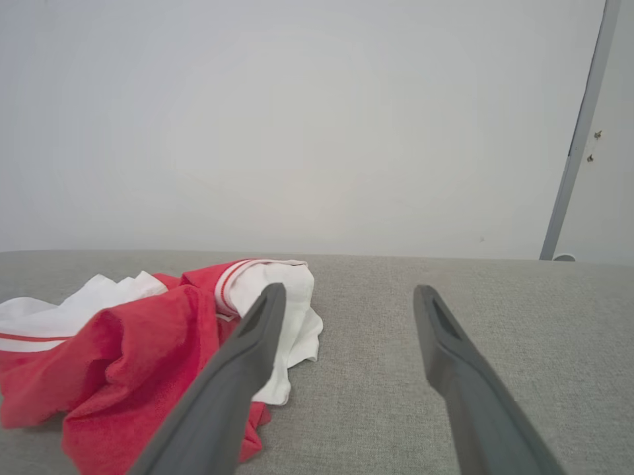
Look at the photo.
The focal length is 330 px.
The surface at (x=487, y=30) is at a depth of 428 mm.
The camera depth at the surface at (x=613, y=218) is 528 mm.
The z-distance from the camera to the surface at (x=487, y=349) is 233 mm.
Of the two, the surface at (x=617, y=386) and the surface at (x=516, y=32), the one nearest the camera is the surface at (x=617, y=386).
The surface at (x=304, y=406) sits 204 mm from the camera.
The surface at (x=429, y=454) has a depth from the camera of 169 mm.
The surface at (x=487, y=349) and the surface at (x=487, y=30) sit about 420 mm from each other.
